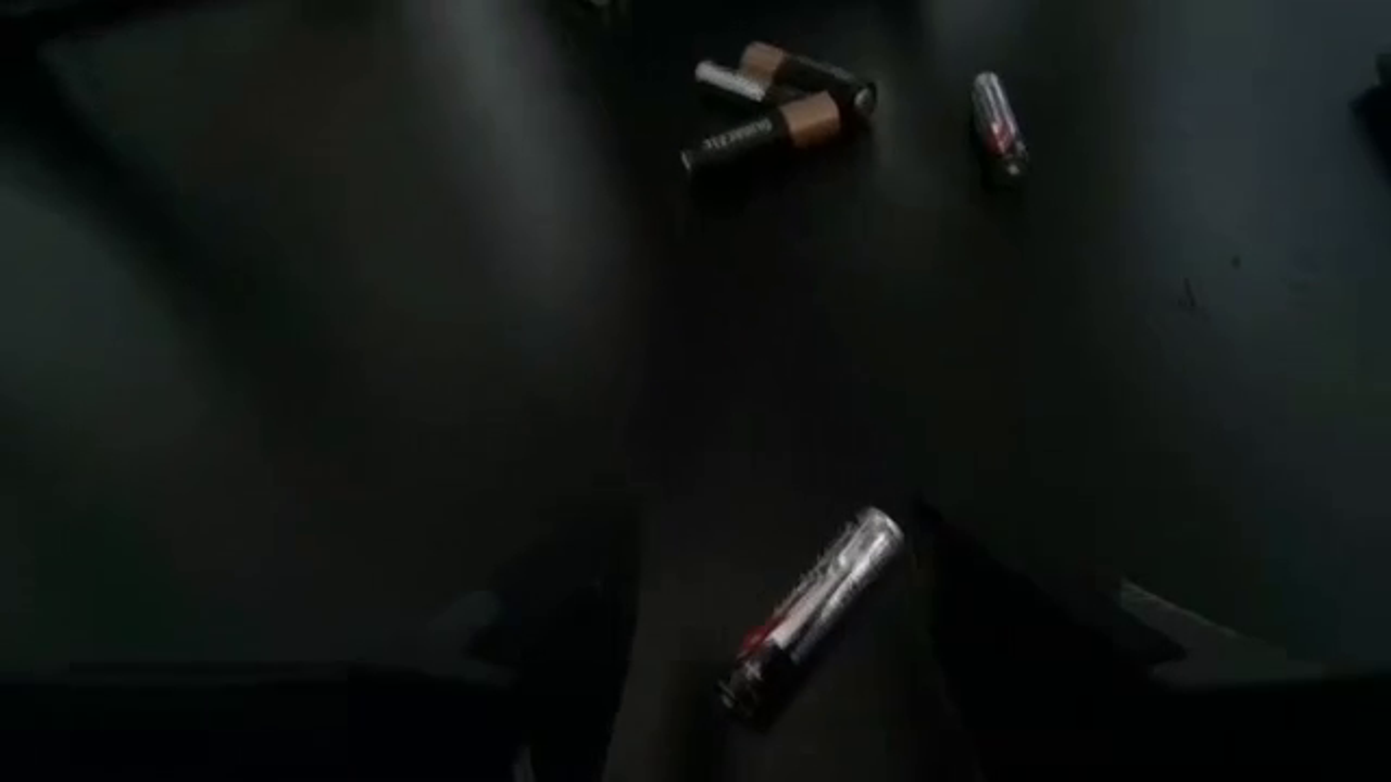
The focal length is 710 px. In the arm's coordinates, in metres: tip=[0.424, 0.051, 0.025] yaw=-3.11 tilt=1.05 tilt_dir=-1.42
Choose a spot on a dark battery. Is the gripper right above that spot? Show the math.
Dark battery: at (779, 648)
Going straight down, the gripper lands at: (790, 599)
Gap right in the image: about -0.002 m
Gap up in the image: about -0.010 m
Image right, in the arm's axes = (cos(yaw), sin(yaw)) = (cos(-3.11), sin(-3.11)) = (-1.000, -0.032)
Image up, in the arm's axes = (-sin(yaw), cos(yaw)) = (0.032, -1.000)
Move = gap right * image right + gap up * image up = -0.002 * (-1.000, -0.032) + (-0.010) * (0.032, -1.000) = (0.002, 0.010) m
New position = tip + move = (0.424, 0.051) + (0.002, 0.010) = (0.426, 0.061) m
Length of the move = sqrt(0.002^2 + 0.010^2) = 0.010 m
Lined up (within 0.02 m)? 0.010 < 0.02, so yes
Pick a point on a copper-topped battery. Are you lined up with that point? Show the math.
Copper-topped battery: at (770, 64)
Going straight down, the gripper lands at: (790, 599)
Gap right in the image: about 0.008 m (measured in the arm's xy plane; from this camera angle, the point appears left of the landing spot)
Gap up in the image: about 0.178 m
Image right, in the arm's axes = (cos(yaw), sin(yaw)) = (cos(-3.11), sin(-3.11)) = (-1.000, -0.032)
Image up, in the arm's axes = (-sin(yaw), cos(yaw)) = (0.032, -1.000)
Move = gap right * image right + gap up * image up = 0.008 * (-1.000, -0.032) + 0.178 * (0.032, -1.000) = (-0.002, -0.178) m
New position = tip + move = (0.424, 0.051) + (-0.002, -0.178) = (0.422, -0.127) m
Length of the move = sqrt((-0.002)^2 + (-0.178)^2) = 0.178 m
Lined up (within 0.02 m)? 0.178 >= 0.02, so no
